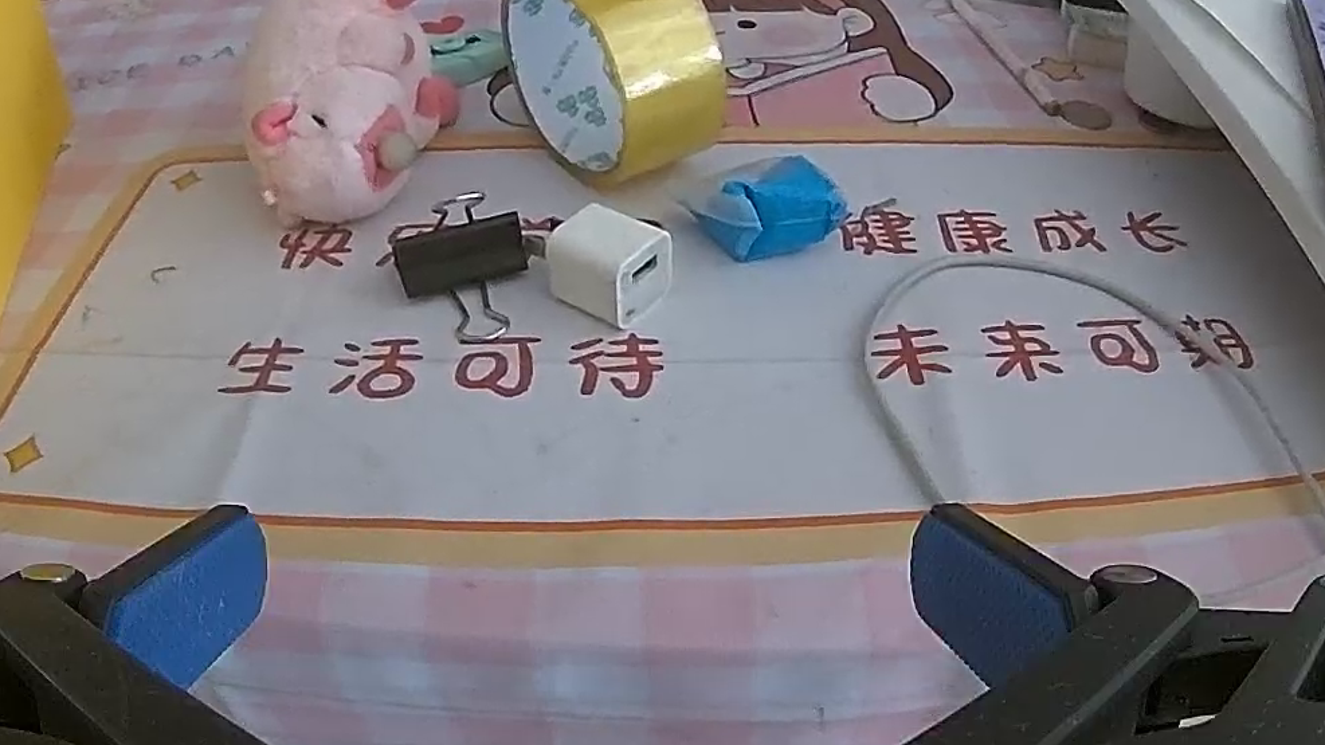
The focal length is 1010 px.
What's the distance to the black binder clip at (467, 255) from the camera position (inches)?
Around 12.6 in.
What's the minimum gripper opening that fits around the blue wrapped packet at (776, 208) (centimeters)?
It's about 3.2 cm across.
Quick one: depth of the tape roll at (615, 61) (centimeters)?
It's roughly 32.0 cm from the lens.
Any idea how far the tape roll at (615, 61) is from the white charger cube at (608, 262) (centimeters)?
It comes to 7.0 cm.
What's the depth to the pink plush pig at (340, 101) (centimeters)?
Approximately 33.4 cm.
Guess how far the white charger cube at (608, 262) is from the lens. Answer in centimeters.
Looks like 29.6 cm.
